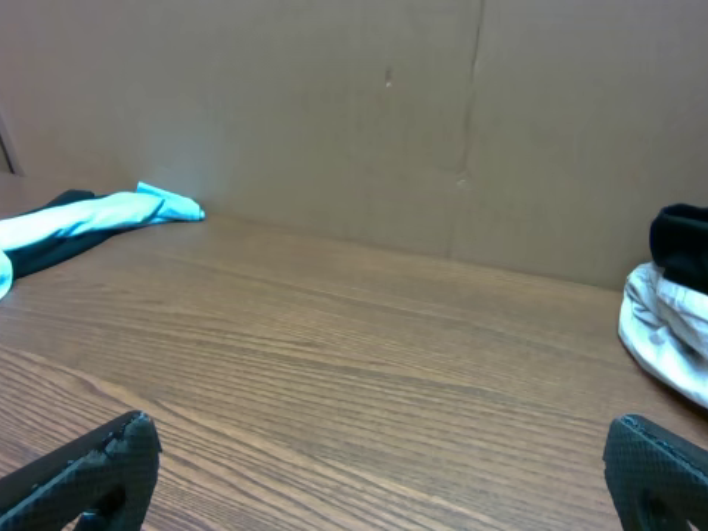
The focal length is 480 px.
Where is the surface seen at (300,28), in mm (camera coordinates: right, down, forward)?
(-64, -288, 582)

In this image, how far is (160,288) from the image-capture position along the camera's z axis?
54.6cm

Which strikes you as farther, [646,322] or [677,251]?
[646,322]

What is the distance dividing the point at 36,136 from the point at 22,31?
0.17 metres

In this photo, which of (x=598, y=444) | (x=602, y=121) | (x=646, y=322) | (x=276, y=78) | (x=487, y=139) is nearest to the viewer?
(x=598, y=444)

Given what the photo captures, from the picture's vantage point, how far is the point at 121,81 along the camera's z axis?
0.73 m

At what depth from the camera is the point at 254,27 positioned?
605 mm

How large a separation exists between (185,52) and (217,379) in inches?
18.75

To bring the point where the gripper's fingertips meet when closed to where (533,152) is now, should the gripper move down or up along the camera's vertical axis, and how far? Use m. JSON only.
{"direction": "up", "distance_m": 0.165}

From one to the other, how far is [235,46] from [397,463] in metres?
0.55

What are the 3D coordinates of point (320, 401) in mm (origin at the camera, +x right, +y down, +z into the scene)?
(-26, 109, 384)

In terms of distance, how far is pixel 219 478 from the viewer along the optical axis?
0.32m

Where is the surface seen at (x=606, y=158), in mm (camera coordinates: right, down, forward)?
(281, -119, 514)

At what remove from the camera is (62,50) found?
0.74 metres

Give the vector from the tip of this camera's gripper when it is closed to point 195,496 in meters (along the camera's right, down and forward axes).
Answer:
(-0.104, 0.110, 0.208)

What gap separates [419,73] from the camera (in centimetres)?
55.0

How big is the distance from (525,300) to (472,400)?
0.20 metres

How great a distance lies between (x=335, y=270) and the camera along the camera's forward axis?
600 mm

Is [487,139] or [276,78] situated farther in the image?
[276,78]

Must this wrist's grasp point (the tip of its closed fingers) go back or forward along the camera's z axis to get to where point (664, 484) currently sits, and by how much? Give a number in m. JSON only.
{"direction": "back", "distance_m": 0.021}

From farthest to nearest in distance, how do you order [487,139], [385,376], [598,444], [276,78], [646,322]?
1. [276,78]
2. [487,139]
3. [646,322]
4. [385,376]
5. [598,444]

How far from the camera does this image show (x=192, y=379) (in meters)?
0.40

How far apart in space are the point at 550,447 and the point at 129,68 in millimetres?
732

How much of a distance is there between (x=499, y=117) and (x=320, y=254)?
283 mm

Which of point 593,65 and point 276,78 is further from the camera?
point 276,78

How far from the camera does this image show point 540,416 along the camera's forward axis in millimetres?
372

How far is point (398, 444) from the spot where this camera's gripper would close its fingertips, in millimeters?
268
